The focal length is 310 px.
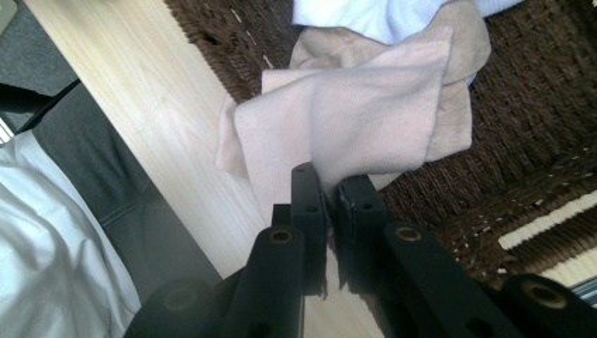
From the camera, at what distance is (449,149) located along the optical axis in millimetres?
243

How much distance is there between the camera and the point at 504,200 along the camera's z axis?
0.253 metres

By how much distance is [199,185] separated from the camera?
33.6cm

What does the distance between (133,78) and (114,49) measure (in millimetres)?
35

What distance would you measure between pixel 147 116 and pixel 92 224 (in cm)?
22.0

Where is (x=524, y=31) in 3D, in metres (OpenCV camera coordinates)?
(0.187, -0.113, 0.251)

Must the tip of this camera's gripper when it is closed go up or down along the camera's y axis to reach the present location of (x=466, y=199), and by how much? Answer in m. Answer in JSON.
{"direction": "down", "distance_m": 0.022}

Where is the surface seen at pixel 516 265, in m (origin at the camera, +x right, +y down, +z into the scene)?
(0.129, 0.057, 0.180)

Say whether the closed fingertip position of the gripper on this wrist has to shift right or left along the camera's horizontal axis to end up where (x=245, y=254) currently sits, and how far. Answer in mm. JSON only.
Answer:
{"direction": "left", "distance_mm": 68}

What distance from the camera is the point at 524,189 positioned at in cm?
25.0

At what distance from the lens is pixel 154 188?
0.499 metres

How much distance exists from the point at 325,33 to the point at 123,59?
8.56 inches

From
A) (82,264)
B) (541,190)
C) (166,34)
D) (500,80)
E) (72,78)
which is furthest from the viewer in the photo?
(72,78)

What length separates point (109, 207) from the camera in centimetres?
44.8

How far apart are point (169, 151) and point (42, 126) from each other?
26.2cm

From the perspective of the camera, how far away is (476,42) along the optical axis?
0.760 feet

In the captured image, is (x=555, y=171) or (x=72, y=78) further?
(x=72, y=78)

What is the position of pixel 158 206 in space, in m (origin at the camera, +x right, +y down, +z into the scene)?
(-0.223, 0.060, 0.487)

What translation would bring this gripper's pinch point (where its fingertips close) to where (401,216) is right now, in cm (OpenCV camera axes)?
(9.1, 3.9, 18.0)

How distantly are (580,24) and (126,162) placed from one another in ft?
1.749

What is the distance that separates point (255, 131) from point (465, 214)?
22.2 centimetres

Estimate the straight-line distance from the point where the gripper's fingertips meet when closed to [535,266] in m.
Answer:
0.149

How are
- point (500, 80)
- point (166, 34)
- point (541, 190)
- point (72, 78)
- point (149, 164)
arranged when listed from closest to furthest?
point (541, 190) → point (500, 80) → point (166, 34) → point (149, 164) → point (72, 78)

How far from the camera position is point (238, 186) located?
1.079 feet

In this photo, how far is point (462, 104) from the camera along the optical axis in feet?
0.797

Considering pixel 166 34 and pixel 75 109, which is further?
pixel 75 109

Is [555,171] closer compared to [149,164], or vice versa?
[555,171]
